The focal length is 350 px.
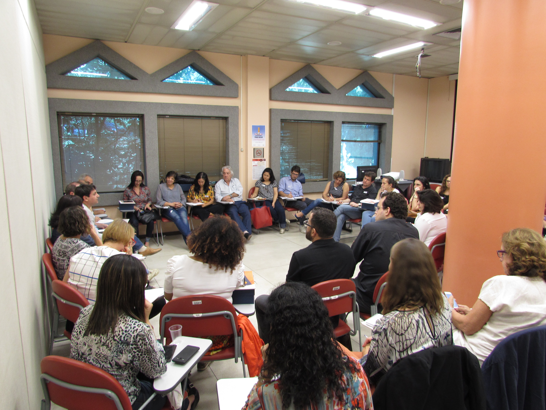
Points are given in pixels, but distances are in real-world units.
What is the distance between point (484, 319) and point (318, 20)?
415 cm

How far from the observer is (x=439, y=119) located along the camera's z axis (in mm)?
8484

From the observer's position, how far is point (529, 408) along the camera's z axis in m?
1.48

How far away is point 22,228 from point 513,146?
320 cm

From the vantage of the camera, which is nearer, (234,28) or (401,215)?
(401,215)

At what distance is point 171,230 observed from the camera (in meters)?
6.41

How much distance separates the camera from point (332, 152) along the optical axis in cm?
766

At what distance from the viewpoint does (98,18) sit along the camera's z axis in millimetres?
4484

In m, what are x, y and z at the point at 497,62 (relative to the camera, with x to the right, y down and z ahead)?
(1.63, -1.03, 2.54)

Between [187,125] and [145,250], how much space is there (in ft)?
8.10

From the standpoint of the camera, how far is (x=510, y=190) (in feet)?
8.43

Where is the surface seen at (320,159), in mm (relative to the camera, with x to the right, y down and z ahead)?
(1045, -1012, 7805)

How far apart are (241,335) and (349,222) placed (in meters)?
4.97

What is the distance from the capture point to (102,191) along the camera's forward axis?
19.4 ft

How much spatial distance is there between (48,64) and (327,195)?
16.1 feet

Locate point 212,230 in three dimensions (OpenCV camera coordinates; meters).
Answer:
(-0.38, 0.16, 2.18)

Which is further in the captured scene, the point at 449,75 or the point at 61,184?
the point at 449,75

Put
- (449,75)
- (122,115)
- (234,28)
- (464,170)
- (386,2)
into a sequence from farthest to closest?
(449,75)
(122,115)
(234,28)
(386,2)
(464,170)

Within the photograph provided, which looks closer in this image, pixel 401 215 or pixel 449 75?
pixel 401 215

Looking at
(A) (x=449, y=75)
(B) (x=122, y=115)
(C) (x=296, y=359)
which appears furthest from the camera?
(A) (x=449, y=75)

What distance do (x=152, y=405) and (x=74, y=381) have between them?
0.39 meters

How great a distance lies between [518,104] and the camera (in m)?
2.50

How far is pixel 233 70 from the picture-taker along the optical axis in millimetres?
6477
